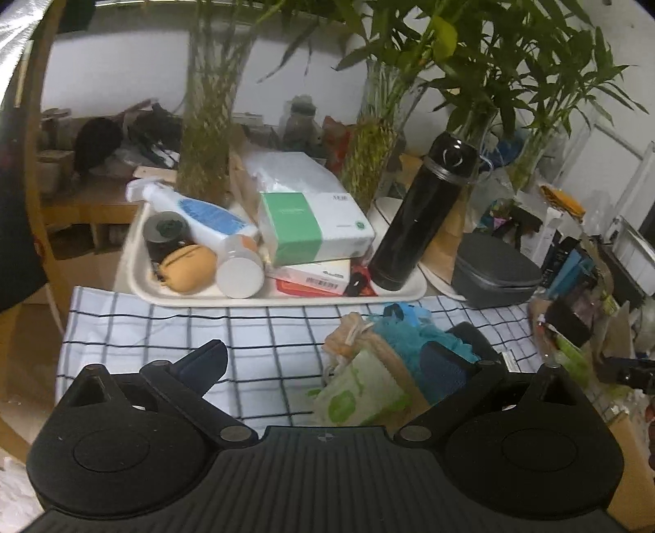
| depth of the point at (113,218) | 554 mm |
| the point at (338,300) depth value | 395 mm |
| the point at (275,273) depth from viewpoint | 387 mm |
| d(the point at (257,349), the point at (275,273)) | 110 mm |
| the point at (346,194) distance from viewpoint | 431 mm |
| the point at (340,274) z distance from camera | 398 mm |
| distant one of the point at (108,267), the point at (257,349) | the point at (108,267) |
